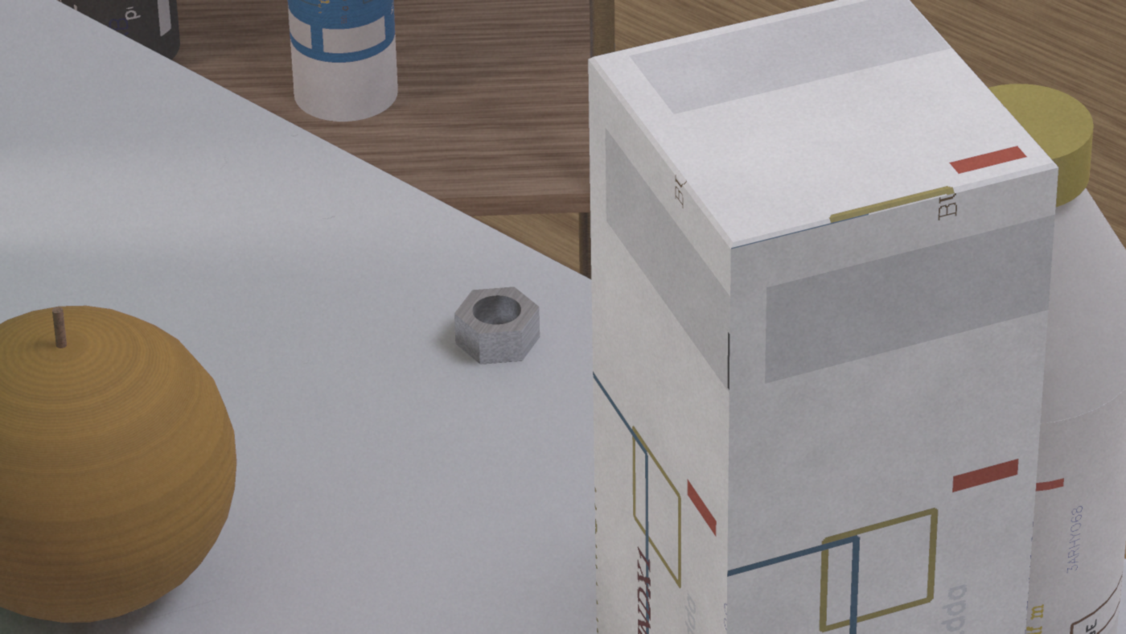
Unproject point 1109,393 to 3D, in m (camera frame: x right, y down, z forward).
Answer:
(0.120, 0.017, 0.870)

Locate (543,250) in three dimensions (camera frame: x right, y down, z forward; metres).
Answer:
(-0.013, -0.045, 2.698)

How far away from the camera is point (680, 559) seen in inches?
31.11

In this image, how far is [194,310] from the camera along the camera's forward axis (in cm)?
105.2

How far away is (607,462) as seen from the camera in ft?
2.69

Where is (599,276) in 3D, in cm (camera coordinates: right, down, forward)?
(0.7, -0.8, 79.6)

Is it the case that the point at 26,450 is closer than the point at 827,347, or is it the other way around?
the point at 827,347

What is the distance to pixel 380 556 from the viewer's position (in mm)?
969

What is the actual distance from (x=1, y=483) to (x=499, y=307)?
0.18m

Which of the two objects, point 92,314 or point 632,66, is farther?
point 92,314

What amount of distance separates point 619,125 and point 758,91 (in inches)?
1.08

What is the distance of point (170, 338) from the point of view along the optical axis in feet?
3.09

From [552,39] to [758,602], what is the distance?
1.58 m

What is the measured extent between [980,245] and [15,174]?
1.411 ft

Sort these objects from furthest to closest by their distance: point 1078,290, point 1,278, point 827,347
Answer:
point 1,278 → point 1078,290 → point 827,347

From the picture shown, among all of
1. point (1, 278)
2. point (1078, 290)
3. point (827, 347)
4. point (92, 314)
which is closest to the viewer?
point (827, 347)

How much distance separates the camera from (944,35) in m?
2.91

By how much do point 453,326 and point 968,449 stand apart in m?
0.29

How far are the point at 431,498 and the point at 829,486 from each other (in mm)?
240

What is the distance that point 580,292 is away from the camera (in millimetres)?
1055

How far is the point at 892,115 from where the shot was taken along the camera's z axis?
2.466 ft

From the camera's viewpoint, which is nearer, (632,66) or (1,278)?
(632,66)

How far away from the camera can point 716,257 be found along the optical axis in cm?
72.8
